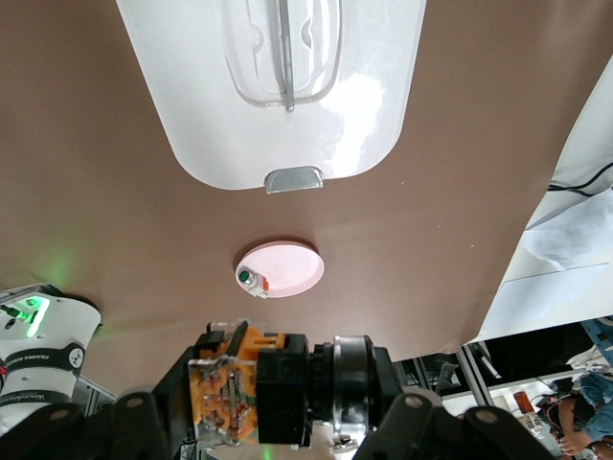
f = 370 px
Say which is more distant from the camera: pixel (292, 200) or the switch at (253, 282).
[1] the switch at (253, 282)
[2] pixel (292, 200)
[1] the switch at (253, 282)

